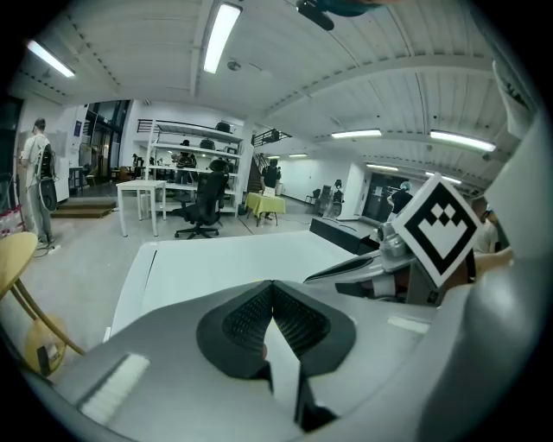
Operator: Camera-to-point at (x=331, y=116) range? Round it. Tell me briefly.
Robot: Around 2.5 m.
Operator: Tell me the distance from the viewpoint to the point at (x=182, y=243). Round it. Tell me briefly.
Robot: Roughly 0.3 m.
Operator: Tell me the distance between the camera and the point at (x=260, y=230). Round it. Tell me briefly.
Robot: 2.6 m.
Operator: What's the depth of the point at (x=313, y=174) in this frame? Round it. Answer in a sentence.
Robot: The depth is 5.5 m.
